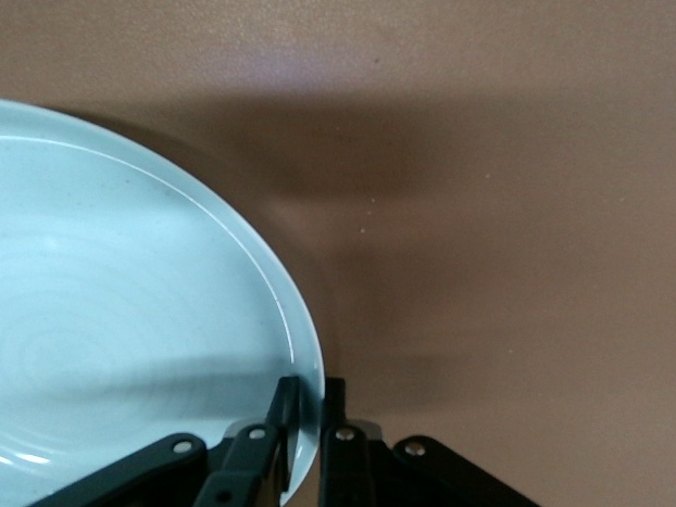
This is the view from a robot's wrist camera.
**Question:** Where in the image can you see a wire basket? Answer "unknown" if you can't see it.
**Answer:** unknown

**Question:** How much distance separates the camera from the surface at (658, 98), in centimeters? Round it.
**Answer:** 13 centimetres

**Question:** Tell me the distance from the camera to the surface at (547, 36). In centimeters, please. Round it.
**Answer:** 12 centimetres

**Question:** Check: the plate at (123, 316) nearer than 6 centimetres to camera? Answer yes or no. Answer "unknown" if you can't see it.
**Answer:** no

